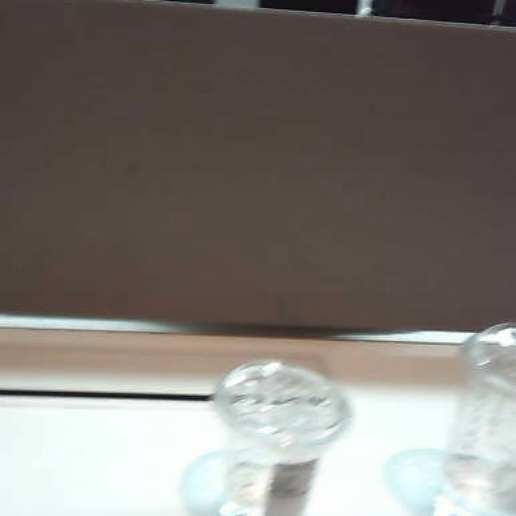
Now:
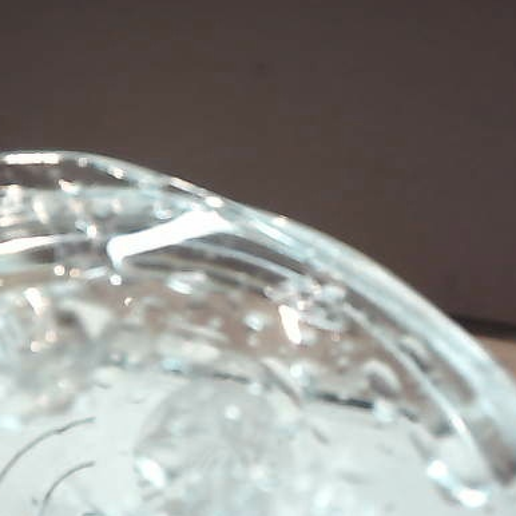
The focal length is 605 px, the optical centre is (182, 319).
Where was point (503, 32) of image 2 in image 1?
[281, 139]
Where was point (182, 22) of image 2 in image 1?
[66, 145]
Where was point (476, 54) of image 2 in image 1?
[267, 154]
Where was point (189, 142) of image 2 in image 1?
[81, 225]
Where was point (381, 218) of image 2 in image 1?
[225, 264]
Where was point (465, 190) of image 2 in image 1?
[277, 240]
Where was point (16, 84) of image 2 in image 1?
out of view
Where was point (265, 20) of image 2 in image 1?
[124, 141]
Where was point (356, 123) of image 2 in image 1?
[197, 203]
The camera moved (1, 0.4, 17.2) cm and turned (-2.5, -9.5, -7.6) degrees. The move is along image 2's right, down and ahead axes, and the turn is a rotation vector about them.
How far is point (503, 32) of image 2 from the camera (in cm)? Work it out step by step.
Match in image 1: (281, 139)
Lens distortion: small
Without the rotation = (281, 139) rotated by (2.5, 9.5, 7.6) degrees = (417, 123)
Disparity in y = 123 − 32 = 91 px
Pixels from centre = 123 − 319 = -196 px
Depth = (focal length × move down − pixels from centre × move ahead) / disparity = (605 × 0.4 − (-196) × 17.2) / 91 = (242 − (-3371.2)) / 91 = 3613.2 / 91 = 39.7 cm
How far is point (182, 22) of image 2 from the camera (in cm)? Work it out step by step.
Match in image 1: (66, 145)
Lens distortion: small
Without the rotation = (66, 145) rotated by (2.5, 9.5, 7.6) degrees = (192, 112)
Disparity in y = 112 − 22 = 90 px
Pixels from centre = 112 − 319 = -207 px
Depth = (focal length × move down − pixels from centre × move ahead) / disparity = (605 × 0.4 − (-207) × 17.2) / 90 = (242 − (-3560.4)) / 90 = 3802.4 / 90 = 42.2 cm
